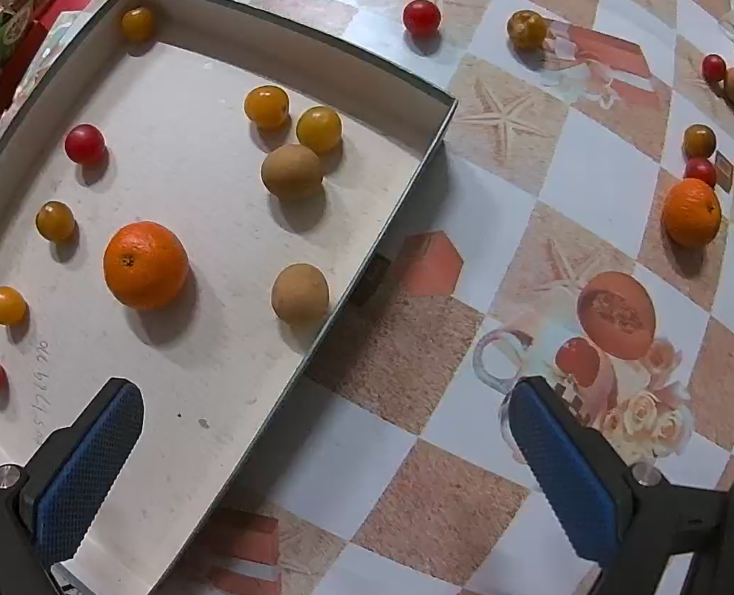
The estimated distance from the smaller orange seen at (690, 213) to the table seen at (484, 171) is 12 cm.
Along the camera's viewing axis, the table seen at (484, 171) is 21 cm out.
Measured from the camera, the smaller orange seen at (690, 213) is 18 cm away.
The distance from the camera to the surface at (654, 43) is 22 cm.
